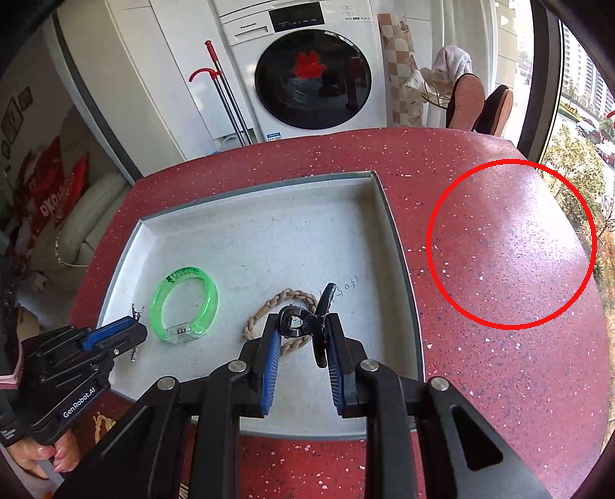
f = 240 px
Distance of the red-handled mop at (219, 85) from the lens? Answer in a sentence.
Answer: The distance from the camera to the red-handled mop at (219, 85) is 63.1 centimetres.
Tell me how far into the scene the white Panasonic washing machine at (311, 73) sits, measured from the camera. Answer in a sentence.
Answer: In this image, the depth of the white Panasonic washing machine at (311, 73) is roughly 73.9 centimetres.
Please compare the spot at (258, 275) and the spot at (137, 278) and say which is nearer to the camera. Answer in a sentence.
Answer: Weighing the spot at (258, 275) against the spot at (137, 278) for camera distance, the nearer is the spot at (258, 275).
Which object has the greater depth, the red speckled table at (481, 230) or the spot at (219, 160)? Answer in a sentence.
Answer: Out of the red speckled table at (481, 230) and the spot at (219, 160), the one further from the camera is the spot at (219, 160).
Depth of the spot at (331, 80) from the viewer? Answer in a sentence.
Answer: From the lens, the spot at (331, 80) is about 76.2 centimetres away.
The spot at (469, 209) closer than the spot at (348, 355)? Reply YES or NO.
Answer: NO
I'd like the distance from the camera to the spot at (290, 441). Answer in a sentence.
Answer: The picture puts the spot at (290, 441) at a depth of 12.9 centimetres.
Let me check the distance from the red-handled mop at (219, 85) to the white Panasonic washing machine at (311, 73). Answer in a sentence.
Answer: distance from the red-handled mop at (219, 85) to the white Panasonic washing machine at (311, 73) is roughly 37.9 centimetres
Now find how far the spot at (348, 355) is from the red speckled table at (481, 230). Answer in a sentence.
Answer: The real-world distance between the red speckled table at (481, 230) and the spot at (348, 355) is approximately 20.0 centimetres.
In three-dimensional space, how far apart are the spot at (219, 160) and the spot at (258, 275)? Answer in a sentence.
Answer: Taking depth into account, the spot at (219, 160) and the spot at (258, 275) are 25.4 centimetres apart.
